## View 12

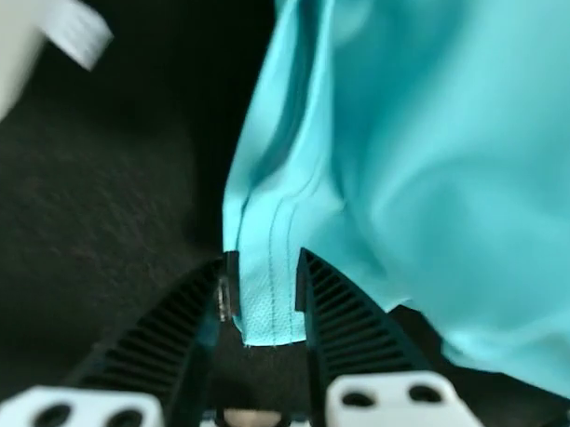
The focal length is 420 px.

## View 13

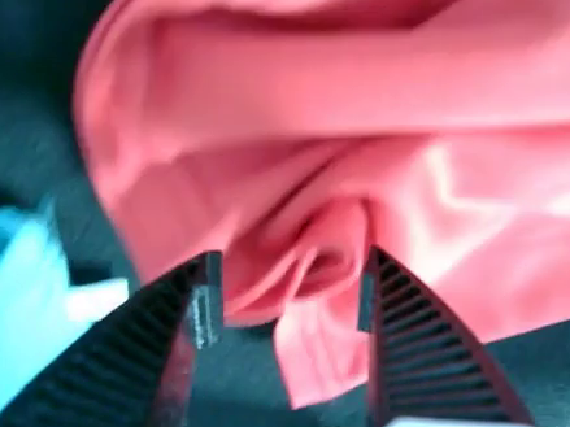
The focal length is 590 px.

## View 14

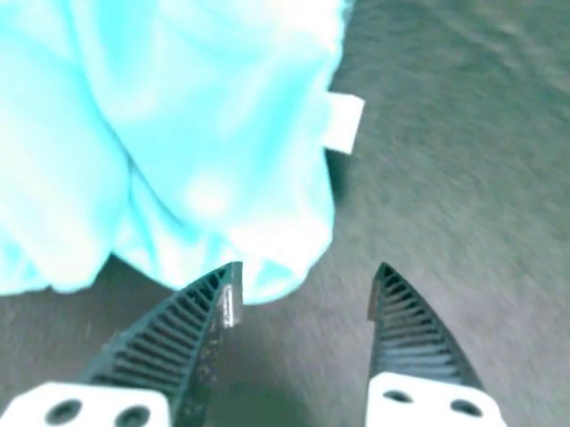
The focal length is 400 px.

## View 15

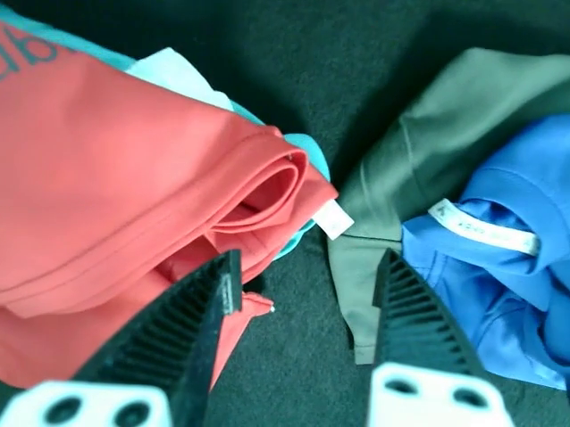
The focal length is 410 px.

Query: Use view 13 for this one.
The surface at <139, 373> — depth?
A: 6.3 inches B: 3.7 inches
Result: B
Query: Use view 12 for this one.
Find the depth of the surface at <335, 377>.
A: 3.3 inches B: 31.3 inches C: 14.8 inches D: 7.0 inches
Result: A
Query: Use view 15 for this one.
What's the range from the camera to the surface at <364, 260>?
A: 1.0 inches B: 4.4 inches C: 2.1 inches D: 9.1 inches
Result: D
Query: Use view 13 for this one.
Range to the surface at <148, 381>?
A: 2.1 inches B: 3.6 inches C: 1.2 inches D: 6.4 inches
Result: B
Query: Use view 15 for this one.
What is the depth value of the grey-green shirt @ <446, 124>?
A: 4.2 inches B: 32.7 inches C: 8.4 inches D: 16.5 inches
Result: C
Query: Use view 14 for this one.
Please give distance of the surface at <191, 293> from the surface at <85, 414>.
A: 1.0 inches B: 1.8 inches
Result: B
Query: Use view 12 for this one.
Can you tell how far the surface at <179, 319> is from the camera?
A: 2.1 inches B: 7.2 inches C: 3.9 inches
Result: C
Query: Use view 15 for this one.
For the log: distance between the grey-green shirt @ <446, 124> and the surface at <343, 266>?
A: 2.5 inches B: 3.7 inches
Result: B
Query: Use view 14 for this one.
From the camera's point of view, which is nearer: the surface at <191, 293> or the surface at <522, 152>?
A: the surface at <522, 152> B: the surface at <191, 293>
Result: B
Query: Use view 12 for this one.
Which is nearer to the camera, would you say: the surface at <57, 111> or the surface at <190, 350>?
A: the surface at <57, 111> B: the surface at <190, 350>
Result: B
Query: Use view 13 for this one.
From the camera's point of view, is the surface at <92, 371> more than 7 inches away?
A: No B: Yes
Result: A
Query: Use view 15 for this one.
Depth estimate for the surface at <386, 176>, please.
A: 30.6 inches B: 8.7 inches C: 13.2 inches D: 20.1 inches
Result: B
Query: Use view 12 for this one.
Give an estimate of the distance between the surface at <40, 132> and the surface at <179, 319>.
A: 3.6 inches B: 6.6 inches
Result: A
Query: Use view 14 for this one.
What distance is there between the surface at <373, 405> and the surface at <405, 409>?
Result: 0.2 inches.
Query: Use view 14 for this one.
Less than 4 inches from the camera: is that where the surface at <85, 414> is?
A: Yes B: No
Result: A
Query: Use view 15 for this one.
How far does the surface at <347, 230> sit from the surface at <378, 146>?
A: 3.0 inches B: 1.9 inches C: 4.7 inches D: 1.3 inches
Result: B
